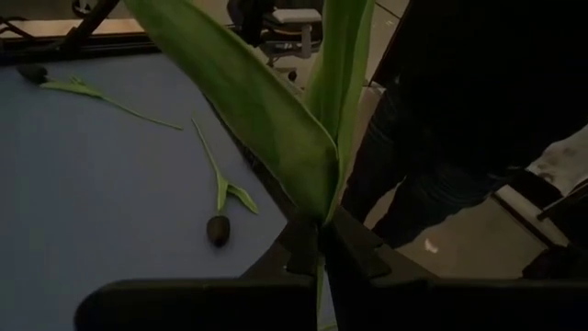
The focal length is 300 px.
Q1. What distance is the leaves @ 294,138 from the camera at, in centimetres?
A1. Around 9.5 cm

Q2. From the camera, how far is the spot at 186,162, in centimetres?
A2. Around 54.7 cm

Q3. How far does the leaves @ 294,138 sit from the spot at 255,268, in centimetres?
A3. Around 4.5 cm

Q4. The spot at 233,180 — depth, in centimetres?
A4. Around 54.5 cm

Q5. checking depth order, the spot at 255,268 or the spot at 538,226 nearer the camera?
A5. The spot at 255,268

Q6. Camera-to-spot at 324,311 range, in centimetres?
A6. Around 42.4 cm

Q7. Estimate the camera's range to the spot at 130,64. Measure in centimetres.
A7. Around 69.9 cm

